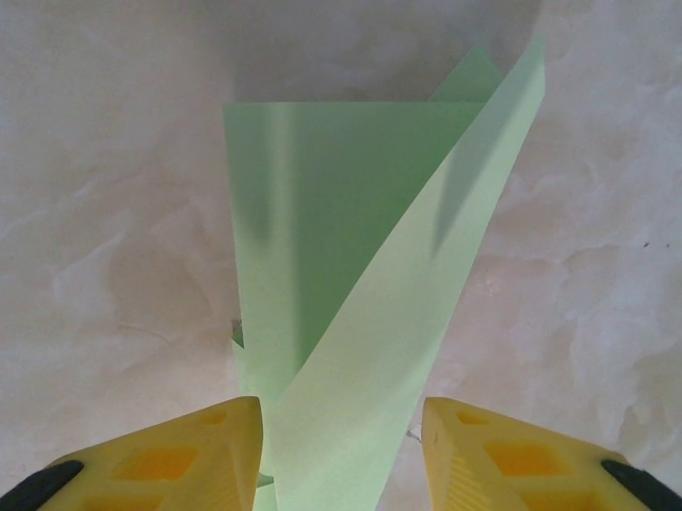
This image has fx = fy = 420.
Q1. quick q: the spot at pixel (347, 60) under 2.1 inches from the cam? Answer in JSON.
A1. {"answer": false}

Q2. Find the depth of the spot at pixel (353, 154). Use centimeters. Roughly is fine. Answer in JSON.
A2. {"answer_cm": 10}

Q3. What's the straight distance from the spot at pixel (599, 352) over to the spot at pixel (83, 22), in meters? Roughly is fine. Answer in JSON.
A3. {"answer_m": 0.17}

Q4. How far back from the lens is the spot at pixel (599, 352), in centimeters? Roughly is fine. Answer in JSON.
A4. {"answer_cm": 13}

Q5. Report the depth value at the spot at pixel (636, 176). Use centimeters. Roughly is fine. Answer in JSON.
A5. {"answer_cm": 12}

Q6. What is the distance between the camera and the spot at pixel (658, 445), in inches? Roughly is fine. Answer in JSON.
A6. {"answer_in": 6}

